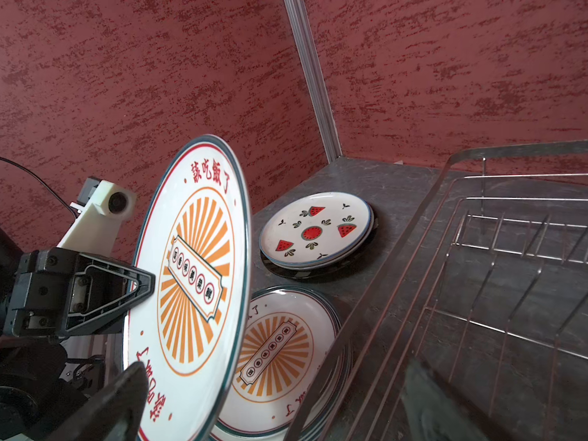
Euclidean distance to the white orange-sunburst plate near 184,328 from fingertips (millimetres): 92
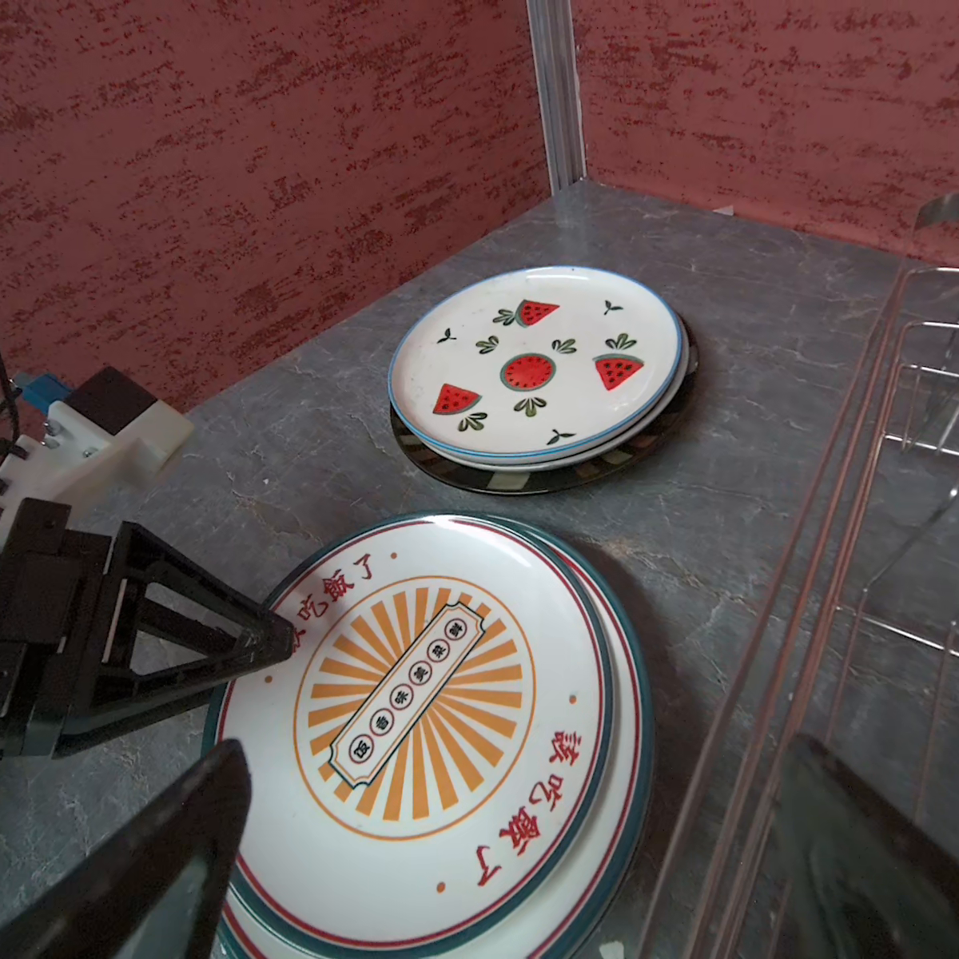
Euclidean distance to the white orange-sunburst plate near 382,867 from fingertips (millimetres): 155
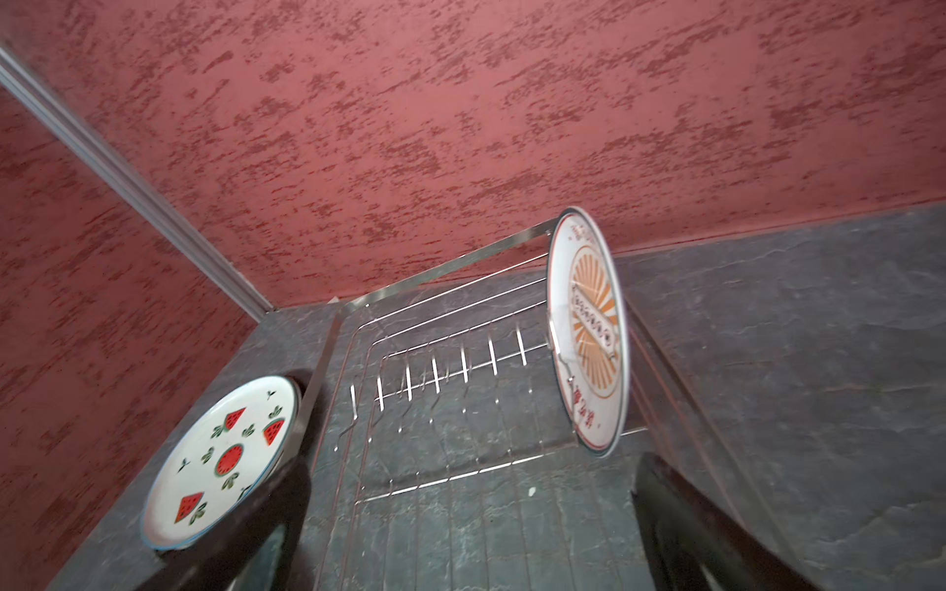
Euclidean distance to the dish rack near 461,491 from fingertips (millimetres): 260
